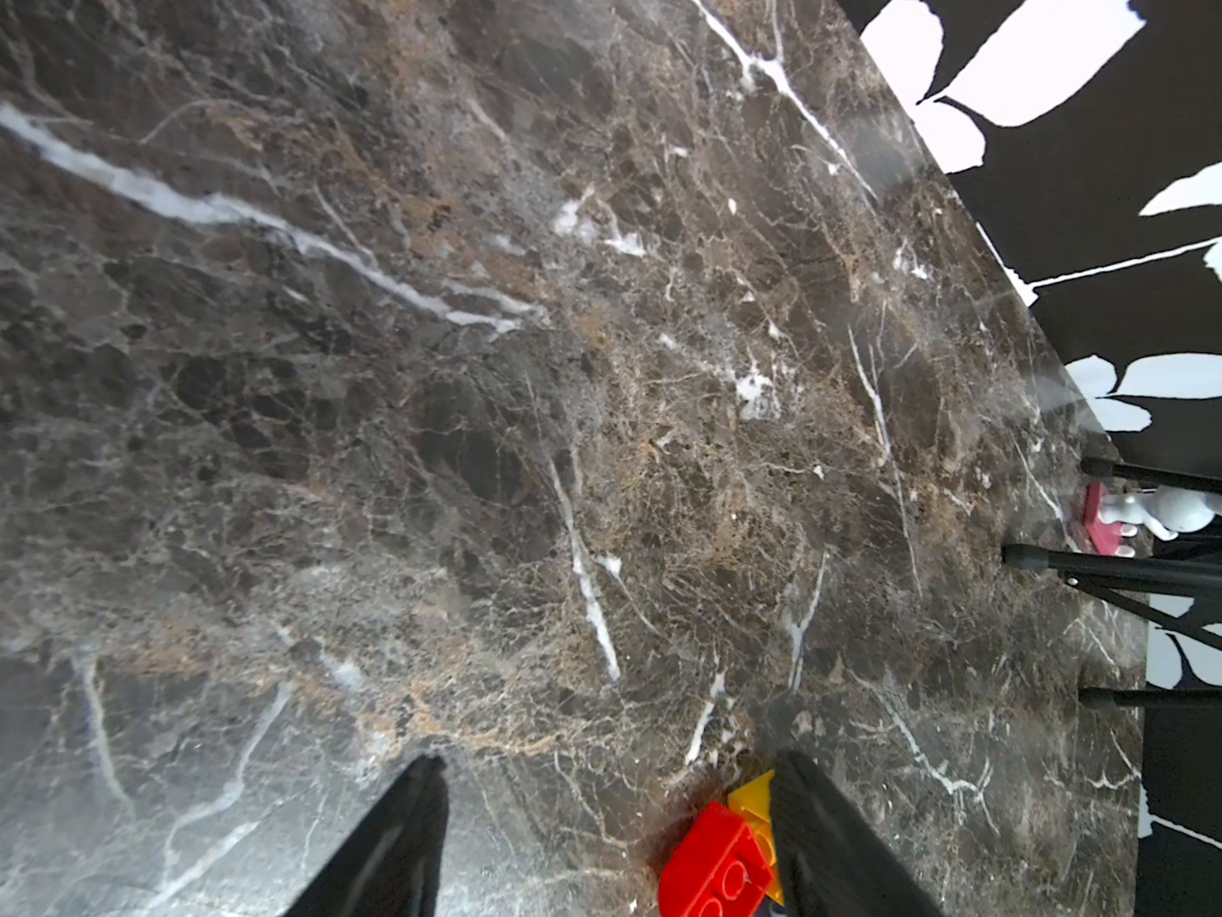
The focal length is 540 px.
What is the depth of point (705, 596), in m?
0.243
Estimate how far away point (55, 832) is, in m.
0.125
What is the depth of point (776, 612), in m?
0.270
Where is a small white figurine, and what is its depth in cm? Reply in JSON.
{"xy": [1170, 512], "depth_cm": 47.1}
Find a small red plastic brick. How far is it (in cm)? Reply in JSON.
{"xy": [714, 881], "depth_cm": 21.2}
